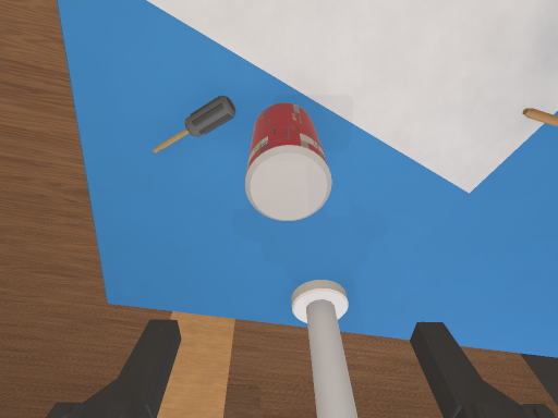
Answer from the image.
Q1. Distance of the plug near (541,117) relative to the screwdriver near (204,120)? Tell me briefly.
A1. Approximately 348 mm.

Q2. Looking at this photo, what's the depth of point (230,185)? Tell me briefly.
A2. The depth is 355 mm.

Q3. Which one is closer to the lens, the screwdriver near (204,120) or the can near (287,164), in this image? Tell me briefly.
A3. I'd say the can.

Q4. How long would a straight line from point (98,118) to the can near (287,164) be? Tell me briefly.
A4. That's roughly 229 mm.

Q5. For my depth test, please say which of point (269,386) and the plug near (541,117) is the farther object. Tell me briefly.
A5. Point (269,386), by depth.

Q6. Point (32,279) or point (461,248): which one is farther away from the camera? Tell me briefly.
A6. I think point (32,279).

